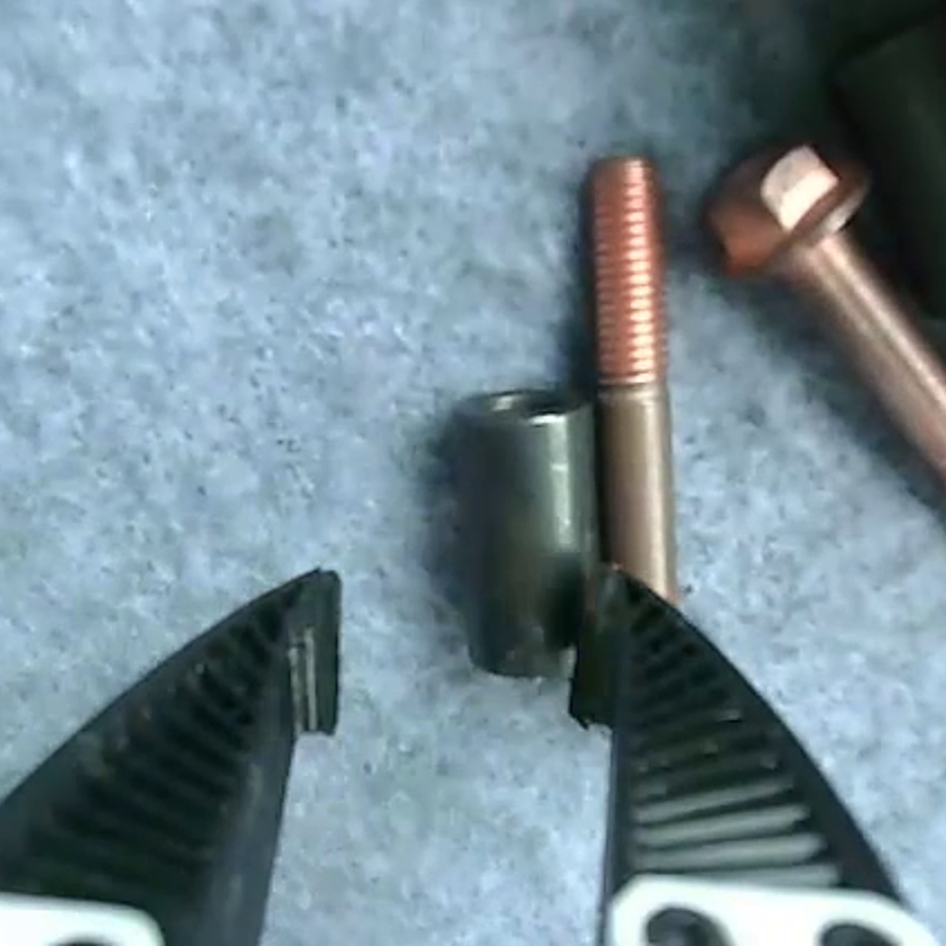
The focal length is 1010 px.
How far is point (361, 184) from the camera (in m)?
0.127
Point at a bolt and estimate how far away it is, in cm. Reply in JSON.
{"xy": [638, 511], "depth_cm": 12.8}
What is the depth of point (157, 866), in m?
0.078
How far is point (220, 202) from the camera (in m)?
0.128
